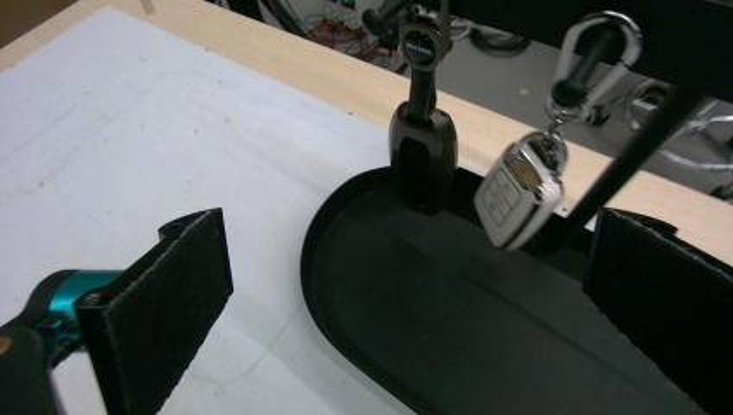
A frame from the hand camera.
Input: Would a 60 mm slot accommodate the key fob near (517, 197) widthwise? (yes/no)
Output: Yes
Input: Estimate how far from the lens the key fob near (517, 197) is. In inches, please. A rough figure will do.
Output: 7 in
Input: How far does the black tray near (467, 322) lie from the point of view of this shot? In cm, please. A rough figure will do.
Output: 25 cm
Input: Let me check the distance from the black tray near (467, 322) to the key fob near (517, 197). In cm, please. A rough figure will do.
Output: 11 cm
